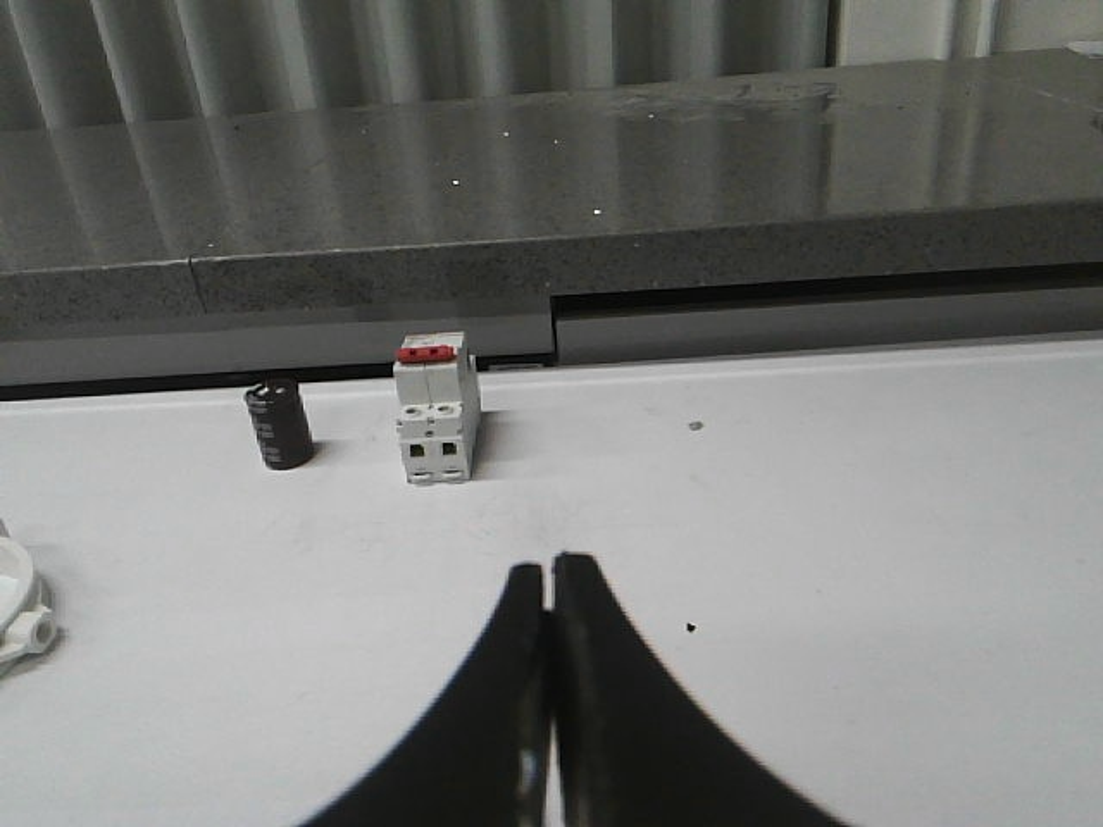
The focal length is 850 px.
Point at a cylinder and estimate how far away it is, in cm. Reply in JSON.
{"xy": [273, 404], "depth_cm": 48.6}
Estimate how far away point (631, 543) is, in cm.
41.8
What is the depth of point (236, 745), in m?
0.330
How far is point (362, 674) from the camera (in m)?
0.357
